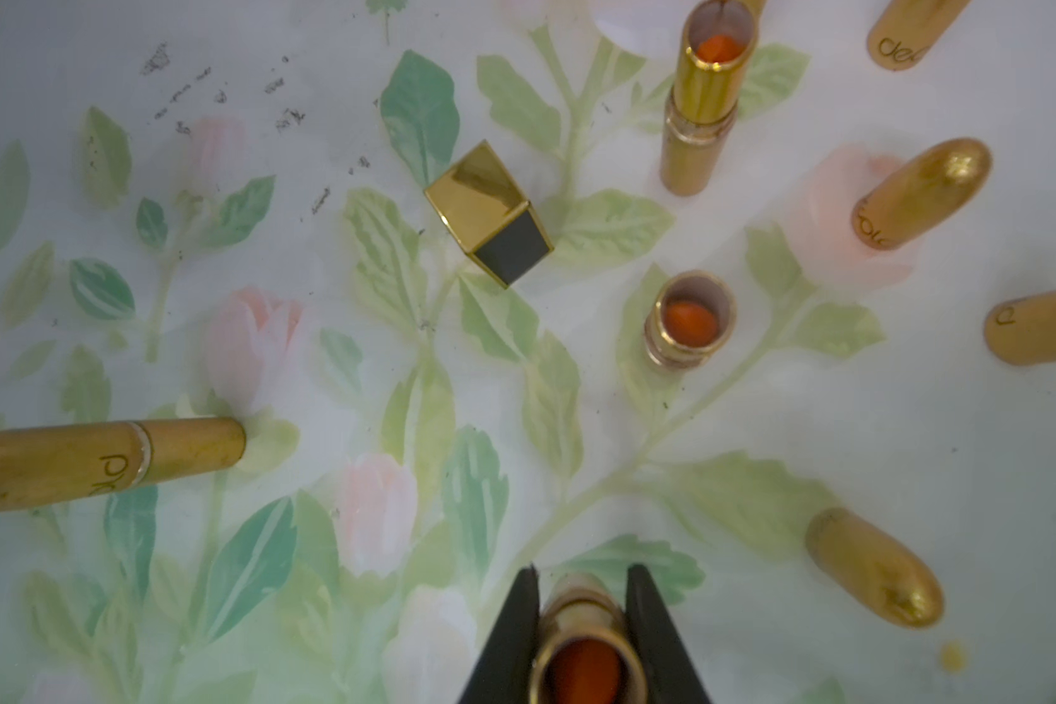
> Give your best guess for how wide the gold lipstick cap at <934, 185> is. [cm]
1.8 cm
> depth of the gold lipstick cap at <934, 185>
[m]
0.110 m or so.
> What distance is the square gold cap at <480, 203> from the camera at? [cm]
About 11.7 cm.
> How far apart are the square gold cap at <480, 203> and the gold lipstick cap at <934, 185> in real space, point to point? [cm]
Around 12.0 cm, point to point.
